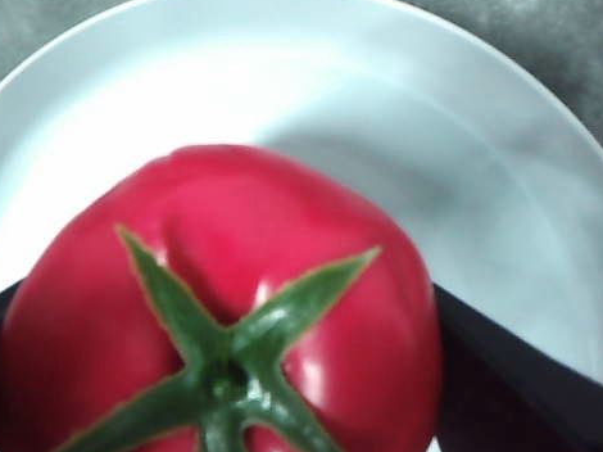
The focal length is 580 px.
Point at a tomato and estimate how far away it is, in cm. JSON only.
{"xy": [231, 225], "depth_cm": 8.5}
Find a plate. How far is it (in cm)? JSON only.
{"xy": [343, 78], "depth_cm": 14.4}
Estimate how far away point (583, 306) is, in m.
0.129
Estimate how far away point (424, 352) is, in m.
0.085
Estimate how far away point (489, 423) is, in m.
0.088
